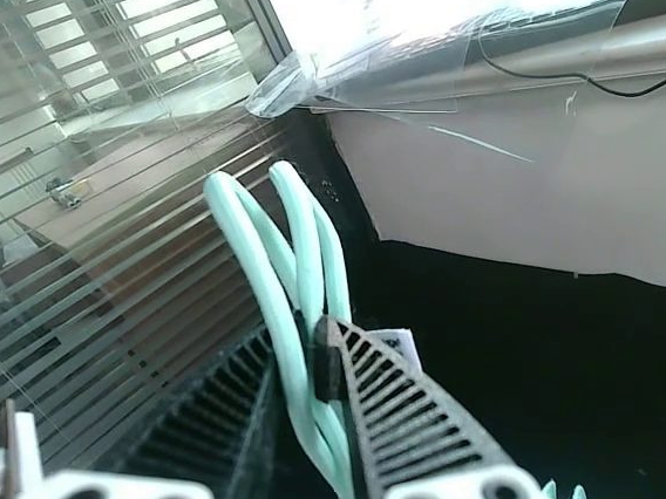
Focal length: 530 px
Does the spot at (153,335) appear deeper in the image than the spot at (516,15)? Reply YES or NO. YES.
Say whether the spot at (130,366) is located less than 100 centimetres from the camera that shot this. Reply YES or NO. YES.
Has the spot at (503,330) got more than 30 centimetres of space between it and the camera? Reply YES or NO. YES.
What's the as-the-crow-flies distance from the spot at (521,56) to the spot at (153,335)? About 50.6 centimetres.
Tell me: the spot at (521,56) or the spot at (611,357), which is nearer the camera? The spot at (521,56).
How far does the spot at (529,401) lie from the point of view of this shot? About 53.4 centimetres.
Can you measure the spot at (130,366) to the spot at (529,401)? About 44.9 centimetres.
